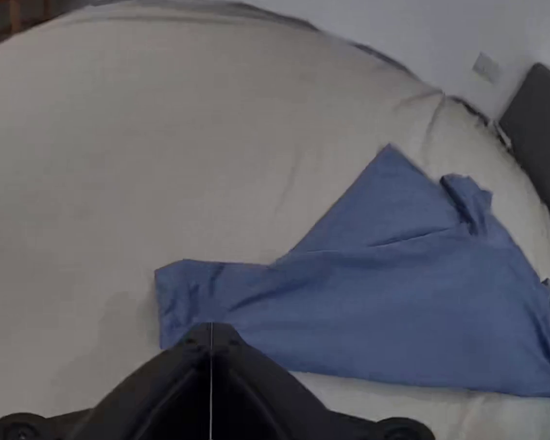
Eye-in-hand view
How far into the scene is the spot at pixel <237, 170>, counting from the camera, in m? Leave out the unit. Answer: 0.309
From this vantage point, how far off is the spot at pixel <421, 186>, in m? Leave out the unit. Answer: 0.433
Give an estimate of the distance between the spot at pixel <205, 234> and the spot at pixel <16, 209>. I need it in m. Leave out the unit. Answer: 0.191
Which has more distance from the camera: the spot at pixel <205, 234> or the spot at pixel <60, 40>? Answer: spot at pixel <60, 40>
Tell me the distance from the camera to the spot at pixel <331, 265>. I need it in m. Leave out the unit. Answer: 0.269
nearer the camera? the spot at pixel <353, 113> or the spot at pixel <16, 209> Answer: spot at pixel <16, 209>
